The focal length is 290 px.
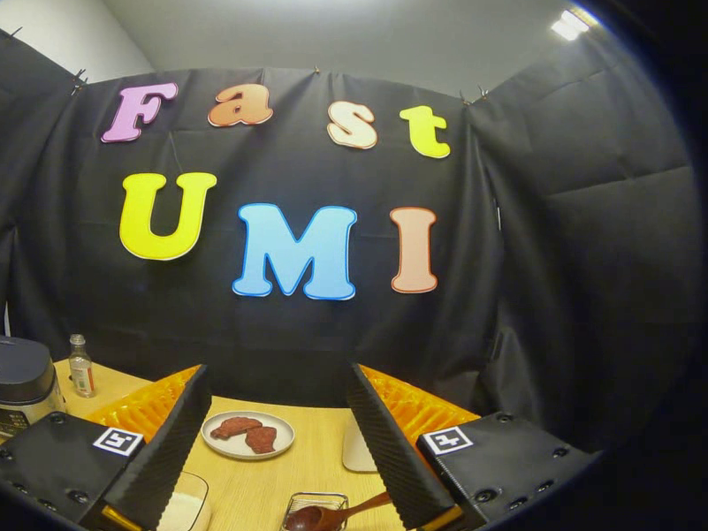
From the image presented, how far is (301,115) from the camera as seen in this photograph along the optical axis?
0.844 metres

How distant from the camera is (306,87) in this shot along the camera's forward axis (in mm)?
868

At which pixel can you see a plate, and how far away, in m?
(247, 435), 0.480 m

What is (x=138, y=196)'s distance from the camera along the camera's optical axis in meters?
0.644

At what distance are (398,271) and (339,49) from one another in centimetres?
163.1

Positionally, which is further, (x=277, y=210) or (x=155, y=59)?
(x=155, y=59)

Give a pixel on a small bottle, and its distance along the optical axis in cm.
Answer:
(80, 366), 39.1 cm

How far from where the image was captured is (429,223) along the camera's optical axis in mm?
927

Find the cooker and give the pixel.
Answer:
(1, 382)

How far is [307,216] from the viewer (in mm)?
811

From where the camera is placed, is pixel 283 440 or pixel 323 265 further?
pixel 323 265

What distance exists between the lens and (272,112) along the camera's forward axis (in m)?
0.807

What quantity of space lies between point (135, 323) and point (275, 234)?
0.528 meters

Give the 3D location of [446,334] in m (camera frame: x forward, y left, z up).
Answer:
(0.900, -0.323, -0.260)

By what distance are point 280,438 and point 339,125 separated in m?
1.079

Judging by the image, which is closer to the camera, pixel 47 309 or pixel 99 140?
pixel 47 309

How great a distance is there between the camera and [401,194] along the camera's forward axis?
3.007ft

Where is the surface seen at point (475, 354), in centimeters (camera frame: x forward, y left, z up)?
(88.0, -44.1, -34.5)

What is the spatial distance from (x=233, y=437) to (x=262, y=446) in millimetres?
75

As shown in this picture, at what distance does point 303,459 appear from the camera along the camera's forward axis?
1.437 ft
